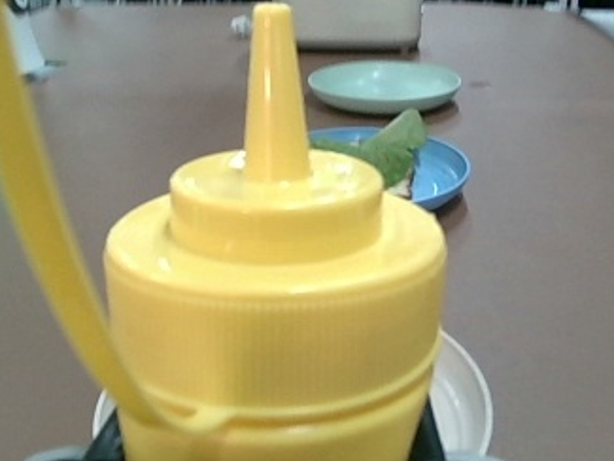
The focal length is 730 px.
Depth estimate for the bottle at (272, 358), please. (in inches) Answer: approximately 3.8 in
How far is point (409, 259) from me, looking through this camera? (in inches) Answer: approximately 4.1 in
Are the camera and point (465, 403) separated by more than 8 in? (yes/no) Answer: yes
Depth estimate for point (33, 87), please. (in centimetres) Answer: approximately 101.5 cm
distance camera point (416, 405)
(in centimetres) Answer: approximately 11.2 cm
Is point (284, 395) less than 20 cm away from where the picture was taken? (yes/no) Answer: yes
